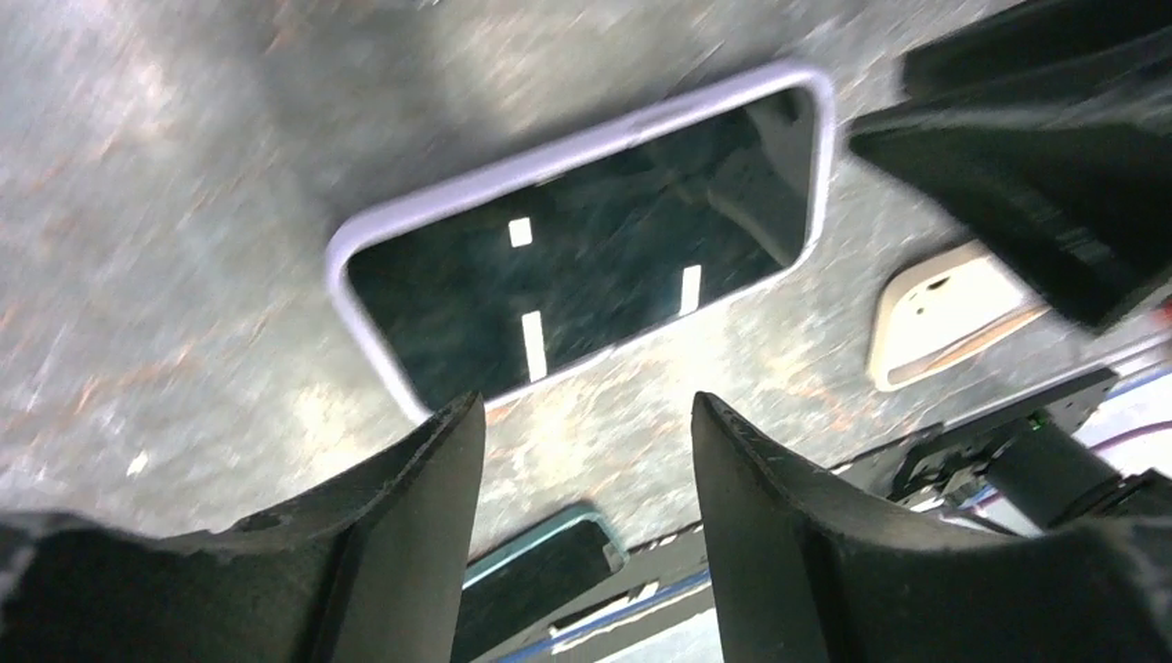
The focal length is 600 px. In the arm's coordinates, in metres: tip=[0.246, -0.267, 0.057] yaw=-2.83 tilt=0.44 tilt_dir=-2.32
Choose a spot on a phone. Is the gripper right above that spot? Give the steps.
Phone: pixel (518, 268)
Spot straight below the gripper: (533, 312)
Error right in the image ≈ -0.003 m
Error up in the image ≈ 0.017 m
Image right, in the arm's axes = (cos(yaw), sin(yaw)) = (cos(-2.83), sin(-2.83)) = (-0.952, -0.307)
Image up, in the arm's axes = (-sin(yaw), cos(yaw)) = (0.307, -0.952)
Move = error right * image right + error up * image up = -0.003 * (-0.952, -0.307) + 0.017 * (0.307, -0.952) = (0.008, -0.015) m
Goal = tip + move = (0.246, -0.267) + (0.008, -0.015) = (0.254, -0.282) m
Length of the move = sqrt(0.008^2 + (-0.015)^2) = 0.017 m
Lined up (within 0.02 m)? 0.017 < 0.02, so yes
